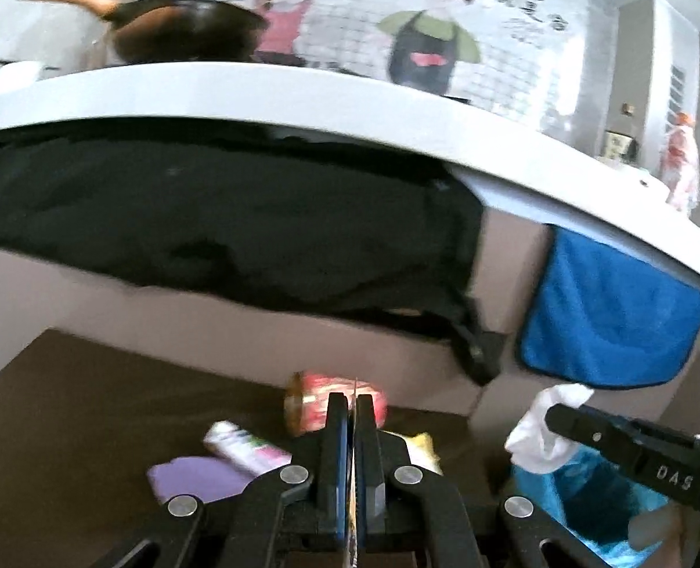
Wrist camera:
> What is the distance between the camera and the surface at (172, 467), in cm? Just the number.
22.7
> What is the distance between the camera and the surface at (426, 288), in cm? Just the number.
33.9
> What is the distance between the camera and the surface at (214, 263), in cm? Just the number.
33.1
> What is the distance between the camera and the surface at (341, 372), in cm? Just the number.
39.4
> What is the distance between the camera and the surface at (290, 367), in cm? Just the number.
39.2
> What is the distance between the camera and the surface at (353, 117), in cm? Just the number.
27.4
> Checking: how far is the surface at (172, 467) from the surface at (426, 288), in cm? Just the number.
27.7
